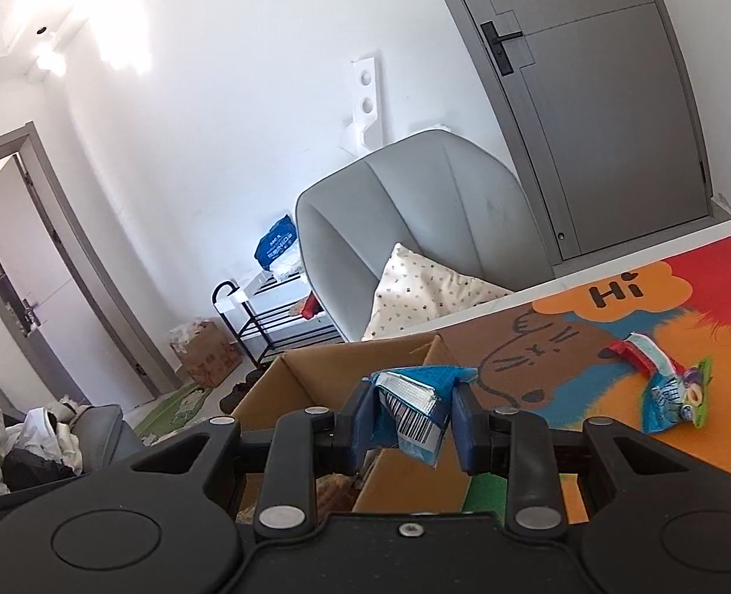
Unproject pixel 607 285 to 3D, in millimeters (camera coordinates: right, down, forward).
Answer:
(241, -11, 390)

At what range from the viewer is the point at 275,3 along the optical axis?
5.100 ft

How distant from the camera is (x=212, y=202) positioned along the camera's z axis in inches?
84.34

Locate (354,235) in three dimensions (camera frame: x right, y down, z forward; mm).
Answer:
(-23, -119, 843)

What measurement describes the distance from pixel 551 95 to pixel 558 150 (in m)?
0.233

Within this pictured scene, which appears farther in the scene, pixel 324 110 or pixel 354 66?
pixel 324 110

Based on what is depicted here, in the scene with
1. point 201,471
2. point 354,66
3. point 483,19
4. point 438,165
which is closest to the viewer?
point 201,471

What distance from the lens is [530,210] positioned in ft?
2.646

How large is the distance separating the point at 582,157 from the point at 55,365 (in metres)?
3.527

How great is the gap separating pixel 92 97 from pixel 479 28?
213.2 centimetres

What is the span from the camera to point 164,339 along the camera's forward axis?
8.646 ft

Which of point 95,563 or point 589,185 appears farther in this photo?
point 589,185

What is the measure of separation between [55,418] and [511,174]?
162.5 centimetres

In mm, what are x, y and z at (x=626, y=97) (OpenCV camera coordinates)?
(1029, -807, 1389)

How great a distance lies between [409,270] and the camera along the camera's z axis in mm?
818

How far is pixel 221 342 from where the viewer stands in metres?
2.510

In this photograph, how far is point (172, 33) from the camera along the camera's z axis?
1.711m

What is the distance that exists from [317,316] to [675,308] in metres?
1.885

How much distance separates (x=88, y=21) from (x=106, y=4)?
172mm

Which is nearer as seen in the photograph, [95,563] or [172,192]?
[95,563]

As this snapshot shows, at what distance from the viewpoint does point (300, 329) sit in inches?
90.50

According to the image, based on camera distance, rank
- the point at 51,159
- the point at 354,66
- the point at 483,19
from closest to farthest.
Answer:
the point at 483,19 < the point at 354,66 < the point at 51,159

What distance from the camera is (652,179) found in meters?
1.519
